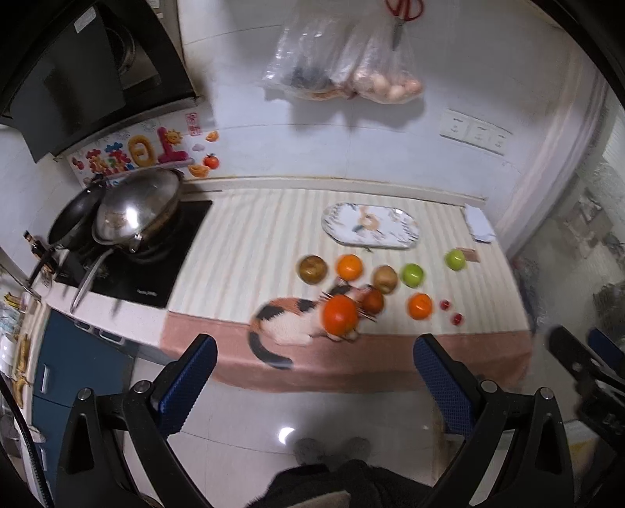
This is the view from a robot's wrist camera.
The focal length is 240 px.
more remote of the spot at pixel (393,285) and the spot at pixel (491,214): The spot at pixel (491,214).
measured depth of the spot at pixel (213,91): 48 cm.
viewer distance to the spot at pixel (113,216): 46 cm.
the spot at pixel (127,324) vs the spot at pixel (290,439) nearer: The spot at pixel (127,324).
